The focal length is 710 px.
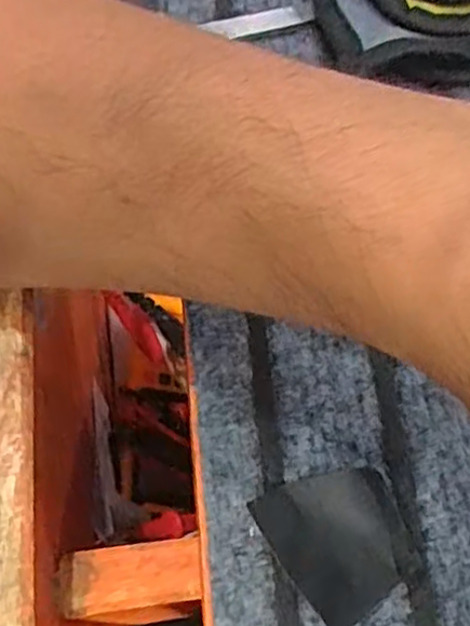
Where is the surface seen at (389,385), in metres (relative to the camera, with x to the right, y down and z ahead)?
(0.045, 0.022, 0.204)

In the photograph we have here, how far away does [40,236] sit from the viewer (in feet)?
0.543

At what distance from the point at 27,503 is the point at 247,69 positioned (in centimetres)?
12.3

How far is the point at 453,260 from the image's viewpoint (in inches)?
4.69

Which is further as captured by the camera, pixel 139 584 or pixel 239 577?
pixel 139 584

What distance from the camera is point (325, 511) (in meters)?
0.188

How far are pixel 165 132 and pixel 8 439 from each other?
10.0cm

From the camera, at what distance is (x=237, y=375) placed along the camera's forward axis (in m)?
0.205

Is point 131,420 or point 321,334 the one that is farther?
point 131,420

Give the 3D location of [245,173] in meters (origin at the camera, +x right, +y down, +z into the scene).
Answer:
(0.002, -0.025, 0.134)

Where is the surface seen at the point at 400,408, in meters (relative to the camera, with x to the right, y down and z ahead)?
(0.048, 0.028, 0.202)

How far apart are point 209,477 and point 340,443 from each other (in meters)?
0.038

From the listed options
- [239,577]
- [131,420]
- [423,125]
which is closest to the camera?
[423,125]

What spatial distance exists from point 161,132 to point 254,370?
0.273 ft

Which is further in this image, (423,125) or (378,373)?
(378,373)

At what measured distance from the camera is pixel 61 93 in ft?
0.509

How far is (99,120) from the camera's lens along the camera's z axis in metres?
0.150

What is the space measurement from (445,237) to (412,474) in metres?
0.094

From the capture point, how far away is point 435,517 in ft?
0.615

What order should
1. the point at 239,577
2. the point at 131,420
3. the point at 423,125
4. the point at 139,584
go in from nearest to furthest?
the point at 423,125
the point at 239,577
the point at 139,584
the point at 131,420

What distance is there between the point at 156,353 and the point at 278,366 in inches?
4.62

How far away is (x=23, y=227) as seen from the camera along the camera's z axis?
0.165 m

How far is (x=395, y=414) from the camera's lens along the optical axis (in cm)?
20.0
